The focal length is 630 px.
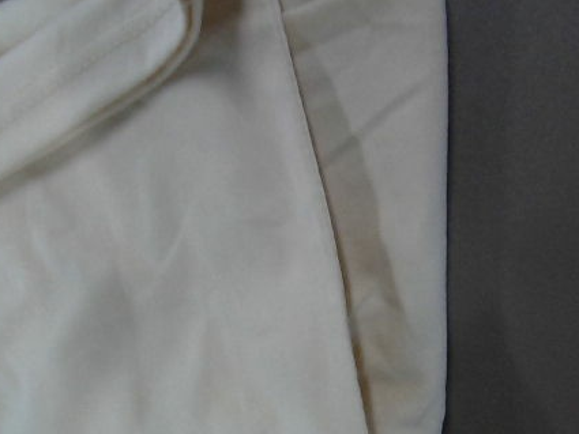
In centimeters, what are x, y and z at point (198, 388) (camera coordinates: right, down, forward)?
(-3.1, 5.8, 20.9)

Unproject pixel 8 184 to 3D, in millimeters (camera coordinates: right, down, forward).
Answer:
(-99, -11, 223)

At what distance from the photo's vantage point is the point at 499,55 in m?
0.178

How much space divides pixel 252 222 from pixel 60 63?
8.6cm

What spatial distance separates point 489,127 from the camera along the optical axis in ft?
0.589

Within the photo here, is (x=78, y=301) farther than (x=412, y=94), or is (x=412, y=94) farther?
(x=78, y=301)

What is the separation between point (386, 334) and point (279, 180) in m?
0.057

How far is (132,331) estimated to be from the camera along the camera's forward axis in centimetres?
21.4

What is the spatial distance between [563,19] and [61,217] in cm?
16.6

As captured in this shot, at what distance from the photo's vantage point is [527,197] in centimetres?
17.7

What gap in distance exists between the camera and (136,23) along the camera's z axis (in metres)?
0.203

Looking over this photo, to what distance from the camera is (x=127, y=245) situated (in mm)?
210

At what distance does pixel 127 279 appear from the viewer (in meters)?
0.211

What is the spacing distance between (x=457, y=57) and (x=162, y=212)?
0.331ft

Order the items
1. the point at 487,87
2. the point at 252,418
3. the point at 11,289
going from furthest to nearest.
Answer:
the point at 11,289 → the point at 252,418 → the point at 487,87

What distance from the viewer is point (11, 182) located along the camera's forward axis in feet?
0.730

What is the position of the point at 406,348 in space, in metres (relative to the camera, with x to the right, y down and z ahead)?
(0.035, 0.039, 0.184)

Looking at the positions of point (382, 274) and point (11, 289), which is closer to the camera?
point (382, 274)

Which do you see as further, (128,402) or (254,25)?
(128,402)

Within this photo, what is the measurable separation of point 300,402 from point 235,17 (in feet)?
0.400

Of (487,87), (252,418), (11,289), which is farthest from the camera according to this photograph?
(11,289)

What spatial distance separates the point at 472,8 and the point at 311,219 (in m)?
0.075

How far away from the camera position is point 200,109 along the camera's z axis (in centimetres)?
19.1
